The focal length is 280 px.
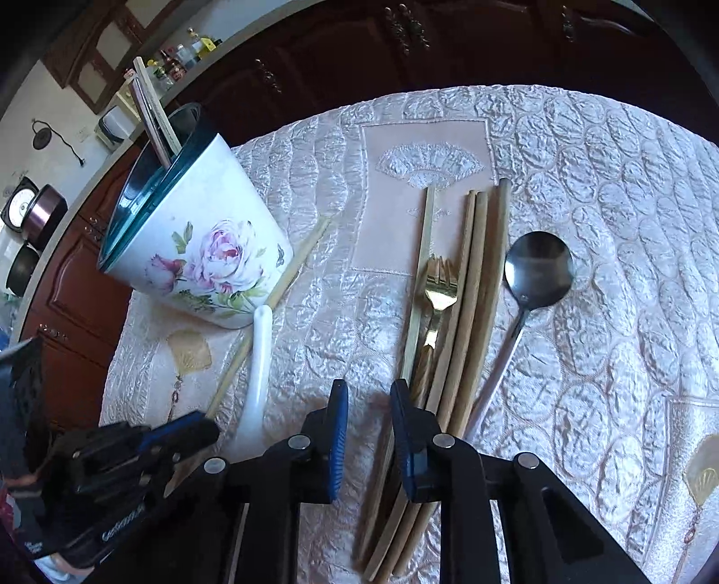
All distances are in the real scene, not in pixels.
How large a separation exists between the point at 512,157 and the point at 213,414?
0.28 metres

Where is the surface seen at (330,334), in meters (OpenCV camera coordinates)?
(-0.019, 0.009, 0.160)

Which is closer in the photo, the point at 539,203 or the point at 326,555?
the point at 326,555

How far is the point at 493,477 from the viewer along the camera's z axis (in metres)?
0.07

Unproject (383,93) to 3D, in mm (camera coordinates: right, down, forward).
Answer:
(58, -630, 581)

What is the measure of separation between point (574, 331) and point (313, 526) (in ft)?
0.54

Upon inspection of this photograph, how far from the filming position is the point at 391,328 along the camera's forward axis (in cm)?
14.8

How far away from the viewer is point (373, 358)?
144 mm

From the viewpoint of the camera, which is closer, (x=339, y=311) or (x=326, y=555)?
(x=326, y=555)

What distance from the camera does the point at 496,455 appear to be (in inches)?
3.99

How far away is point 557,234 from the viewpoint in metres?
0.13

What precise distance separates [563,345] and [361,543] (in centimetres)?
13.8

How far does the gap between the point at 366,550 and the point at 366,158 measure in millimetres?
258

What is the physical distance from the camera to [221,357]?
0.19 meters

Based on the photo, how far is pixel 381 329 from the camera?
14.9 centimetres

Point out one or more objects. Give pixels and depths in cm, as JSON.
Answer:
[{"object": "white ceramic spoon", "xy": [258, 373], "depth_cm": 16.5}, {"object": "gold fork", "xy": [438, 287], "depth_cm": 14.3}, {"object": "steel spoon", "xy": [534, 274], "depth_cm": 11.8}]

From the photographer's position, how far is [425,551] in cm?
9.0

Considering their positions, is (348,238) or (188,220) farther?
(348,238)
